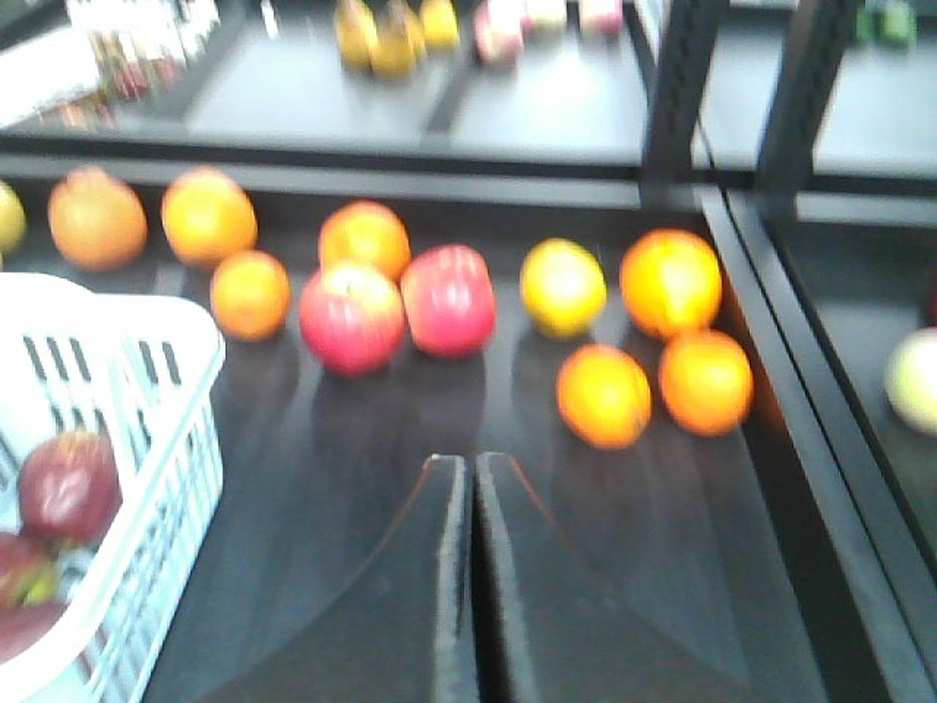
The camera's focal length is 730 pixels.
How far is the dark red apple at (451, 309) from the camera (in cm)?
68.4
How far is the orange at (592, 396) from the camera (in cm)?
57.3
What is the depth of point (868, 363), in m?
0.659
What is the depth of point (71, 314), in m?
0.495
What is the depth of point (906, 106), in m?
1.137
